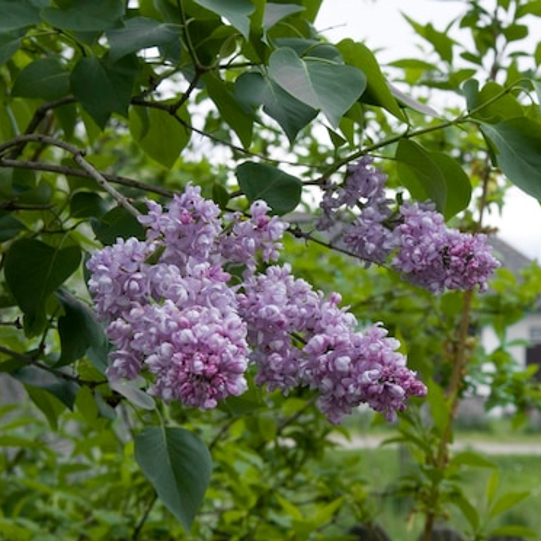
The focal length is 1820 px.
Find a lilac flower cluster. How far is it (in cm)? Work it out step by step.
Pixel: (236, 314)
Opposite edges: (93, 256), (425, 393)
Size in the image = sqrt((425 - 93)**2 + (393 - 256)**2) = 359 px
True size ~ 22.2 cm
Depth = focal length * true size / size in the image = 1820 * 22.2 / 359 = 112.5 cm
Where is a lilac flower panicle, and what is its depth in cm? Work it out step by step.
Pixel: (406, 234)
Opposite edges: (326, 189), (487, 281)
Size in the image = sqrt((487 - 326)**2 + (281 - 189)**2) = 185 px
True size ~ 12.7 cm
Depth = focal length * true size / size in the image = 1820 * 12.7 / 185 = 124.9 cm
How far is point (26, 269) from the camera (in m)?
1.34
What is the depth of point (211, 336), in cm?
105.8
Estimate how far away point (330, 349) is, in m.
1.14
